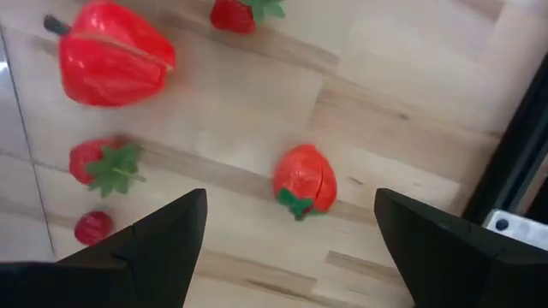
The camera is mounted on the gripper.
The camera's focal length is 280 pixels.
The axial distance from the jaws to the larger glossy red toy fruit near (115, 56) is 5.6 centimetres.
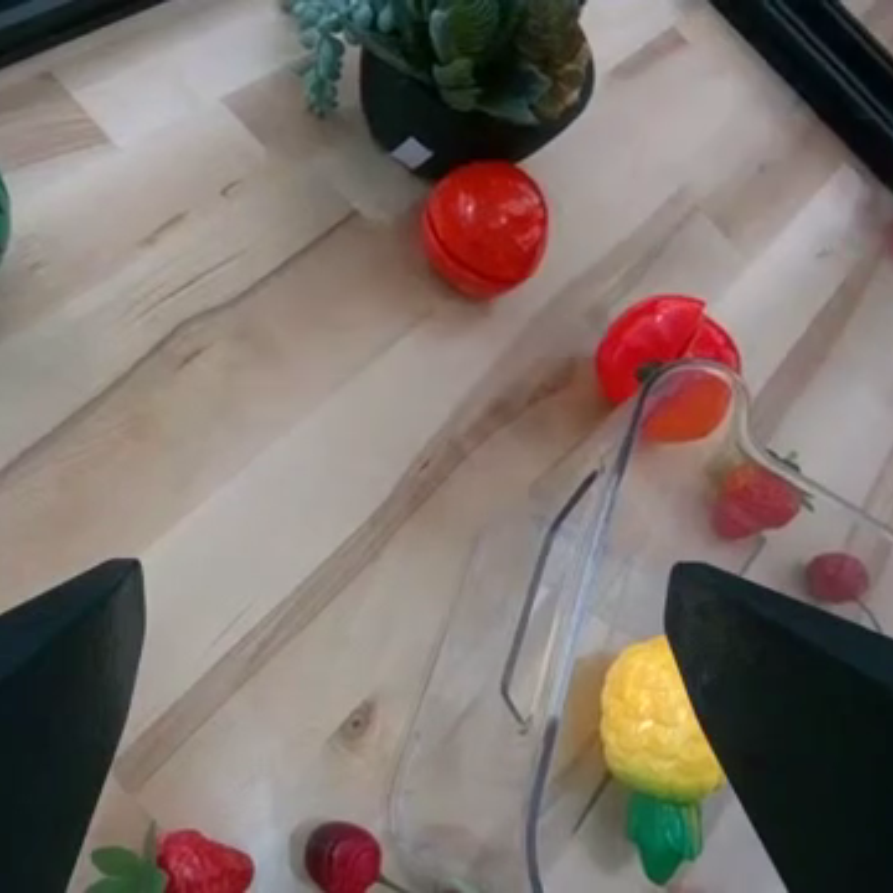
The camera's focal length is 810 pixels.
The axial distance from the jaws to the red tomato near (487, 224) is 23.8 centimetres.
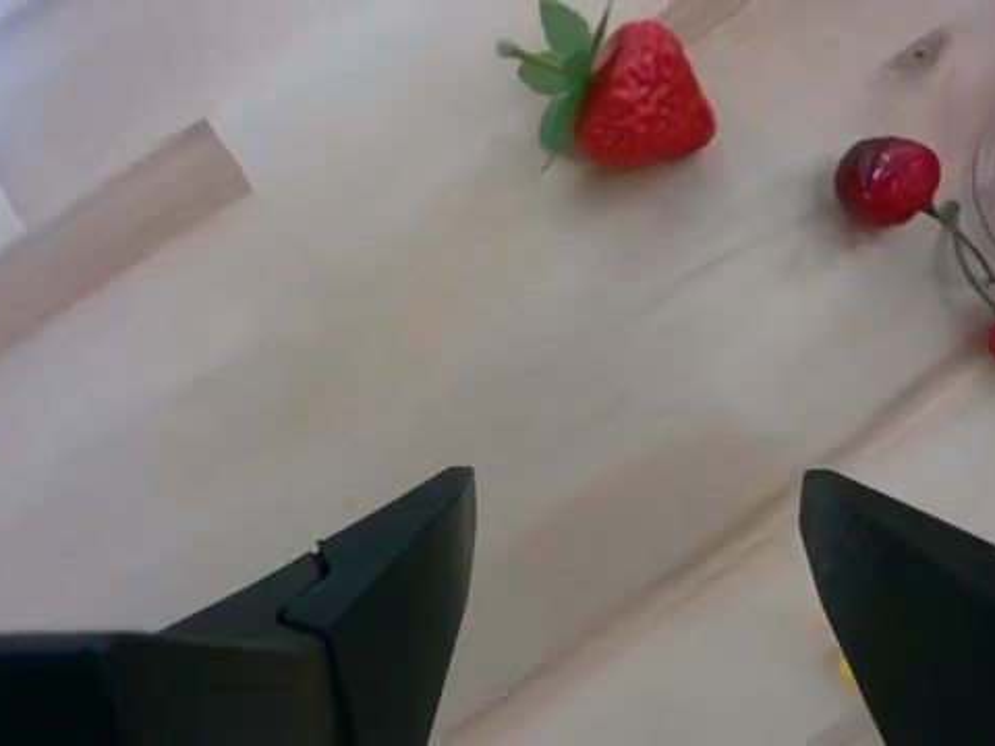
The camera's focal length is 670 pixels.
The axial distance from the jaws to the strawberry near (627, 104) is 6.1 centimetres.
